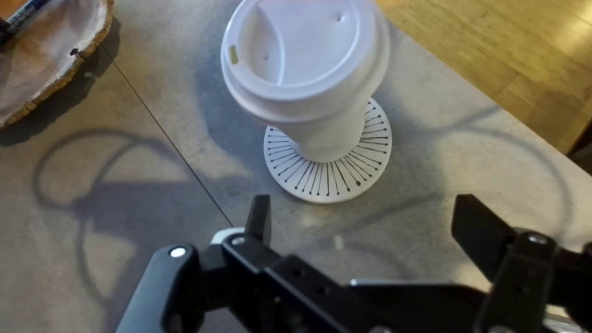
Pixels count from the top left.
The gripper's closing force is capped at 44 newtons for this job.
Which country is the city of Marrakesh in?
Marrakesh is in Morocco.

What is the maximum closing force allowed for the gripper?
The closing force is limited to 44 newtons.

Point (568, 113) farther than point (305, 295) by? Use inches.
36.3 in farther.

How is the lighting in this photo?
Fairly dim, with soft shadows

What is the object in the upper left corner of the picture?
It is a shallow dish or bowl with a rough brown rim.

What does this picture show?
A white lidded cup stands on a round patterned coaster on a grey table, with black gripper fingers in the foreground.

